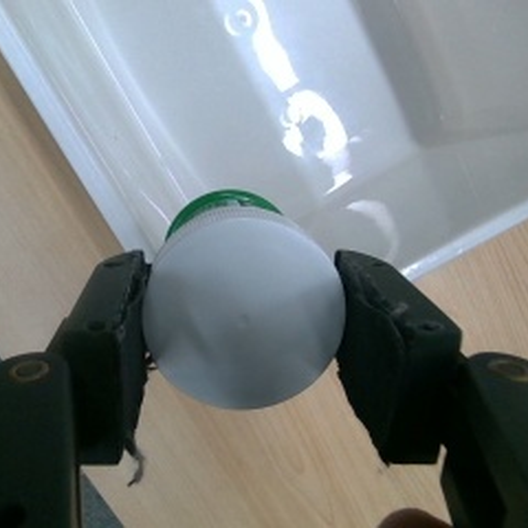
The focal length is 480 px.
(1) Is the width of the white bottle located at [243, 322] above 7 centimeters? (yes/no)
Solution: no
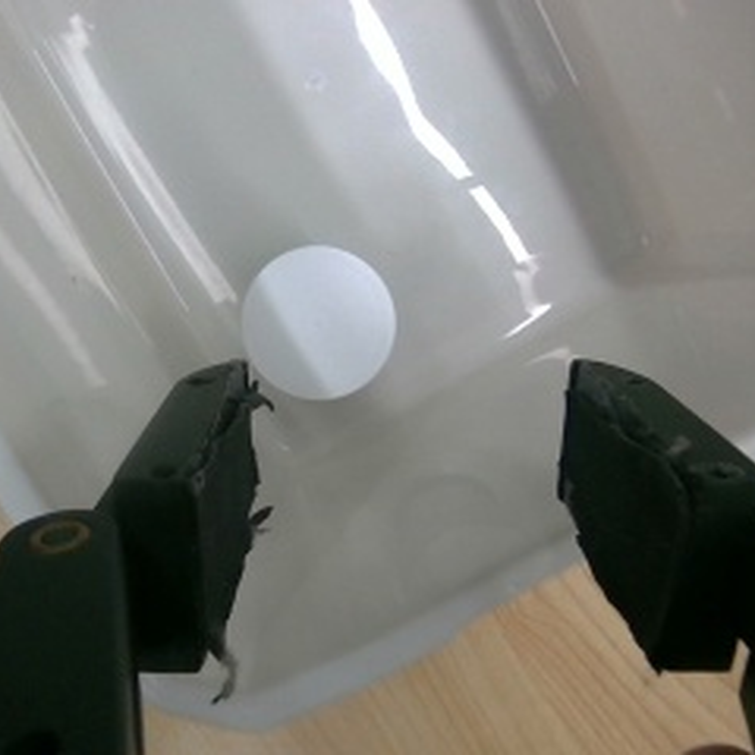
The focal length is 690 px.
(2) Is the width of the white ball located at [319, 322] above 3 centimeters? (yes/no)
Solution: yes
